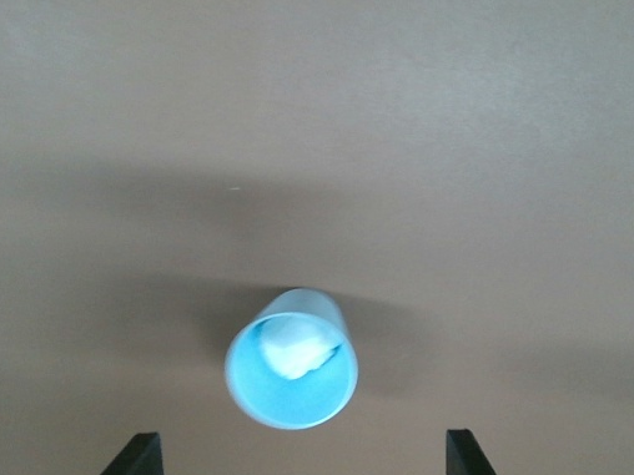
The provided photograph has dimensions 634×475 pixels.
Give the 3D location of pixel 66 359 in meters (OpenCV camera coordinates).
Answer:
(-0.197, 0.096, 0.382)

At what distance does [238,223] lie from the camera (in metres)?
0.35

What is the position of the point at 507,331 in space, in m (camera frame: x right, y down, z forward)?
(0.141, 0.069, 0.349)

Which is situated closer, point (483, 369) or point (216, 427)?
point (483, 369)

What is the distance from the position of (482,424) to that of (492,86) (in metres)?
0.25

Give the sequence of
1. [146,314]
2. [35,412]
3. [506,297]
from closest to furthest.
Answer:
[506,297] → [146,314] → [35,412]

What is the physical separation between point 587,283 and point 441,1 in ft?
0.72

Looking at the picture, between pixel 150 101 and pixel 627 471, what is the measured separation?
0.46 m

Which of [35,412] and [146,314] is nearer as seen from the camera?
[146,314]

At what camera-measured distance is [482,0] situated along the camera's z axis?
30.6 cm

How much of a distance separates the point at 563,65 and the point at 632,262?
0.479 feet

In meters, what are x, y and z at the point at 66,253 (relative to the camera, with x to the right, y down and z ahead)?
(-0.185, 0.012, 0.363)

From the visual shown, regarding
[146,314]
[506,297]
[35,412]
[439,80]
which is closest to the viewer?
[439,80]

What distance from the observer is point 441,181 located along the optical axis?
33.1 centimetres

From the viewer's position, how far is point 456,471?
0.425 feet

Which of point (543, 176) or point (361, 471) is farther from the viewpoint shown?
point (361, 471)

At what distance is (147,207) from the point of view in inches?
13.83

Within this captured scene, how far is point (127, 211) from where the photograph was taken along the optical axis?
353 millimetres

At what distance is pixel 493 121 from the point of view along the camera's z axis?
32.1 centimetres

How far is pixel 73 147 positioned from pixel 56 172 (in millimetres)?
22

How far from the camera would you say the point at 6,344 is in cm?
38.3

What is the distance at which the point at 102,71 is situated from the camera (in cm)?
33.4

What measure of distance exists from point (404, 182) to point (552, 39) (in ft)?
0.42
